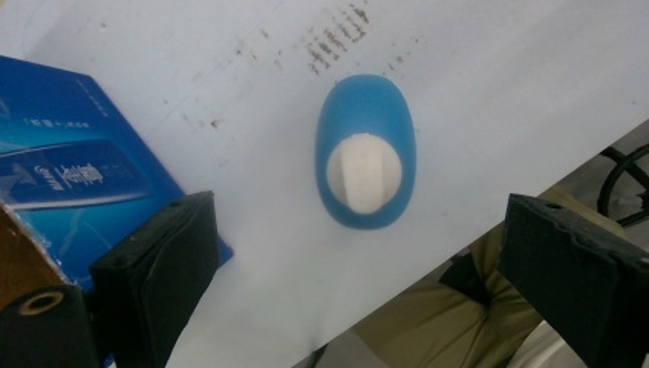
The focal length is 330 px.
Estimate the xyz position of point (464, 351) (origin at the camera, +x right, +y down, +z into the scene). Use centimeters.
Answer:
(19.9, 23.9, 47.1)

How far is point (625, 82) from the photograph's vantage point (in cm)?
29.5

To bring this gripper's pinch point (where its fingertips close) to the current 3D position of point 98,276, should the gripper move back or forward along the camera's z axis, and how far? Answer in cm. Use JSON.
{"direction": "back", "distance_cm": 5.3}

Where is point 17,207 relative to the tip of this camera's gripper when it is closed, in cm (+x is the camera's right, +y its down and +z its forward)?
(-19.4, 0.6, 8.4)

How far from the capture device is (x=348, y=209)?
14.6 cm

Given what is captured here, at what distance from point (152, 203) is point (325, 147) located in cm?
21.8

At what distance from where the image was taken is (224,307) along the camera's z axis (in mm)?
372

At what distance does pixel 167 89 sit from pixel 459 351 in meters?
0.51

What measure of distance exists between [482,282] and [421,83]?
0.38m

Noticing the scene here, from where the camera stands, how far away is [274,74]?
1.082ft

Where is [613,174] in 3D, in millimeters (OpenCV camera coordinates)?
(675, -25, 772)

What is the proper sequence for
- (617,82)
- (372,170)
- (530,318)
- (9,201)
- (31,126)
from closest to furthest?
1. (372,170)
2. (9,201)
3. (31,126)
4. (617,82)
5. (530,318)

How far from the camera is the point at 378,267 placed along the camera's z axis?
0.35 meters

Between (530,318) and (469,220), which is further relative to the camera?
(530,318)

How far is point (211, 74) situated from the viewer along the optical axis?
0.34 m

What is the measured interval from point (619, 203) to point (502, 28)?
853 mm

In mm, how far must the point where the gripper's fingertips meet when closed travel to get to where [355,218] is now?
42

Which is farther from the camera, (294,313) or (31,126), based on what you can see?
(294,313)

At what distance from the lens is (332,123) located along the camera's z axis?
0.16 meters

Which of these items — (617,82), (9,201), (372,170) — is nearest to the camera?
(372,170)

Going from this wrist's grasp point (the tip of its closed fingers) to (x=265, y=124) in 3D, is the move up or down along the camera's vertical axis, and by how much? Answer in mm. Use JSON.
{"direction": "up", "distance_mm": 68}

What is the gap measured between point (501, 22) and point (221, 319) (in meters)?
0.42

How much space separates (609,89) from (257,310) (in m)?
0.41

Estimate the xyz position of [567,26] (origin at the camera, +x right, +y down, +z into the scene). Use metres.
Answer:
(0.216, -0.141, 0.294)

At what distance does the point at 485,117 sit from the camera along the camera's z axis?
0.31m

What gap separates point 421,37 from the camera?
0.31 meters

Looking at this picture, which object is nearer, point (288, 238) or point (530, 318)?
point (288, 238)
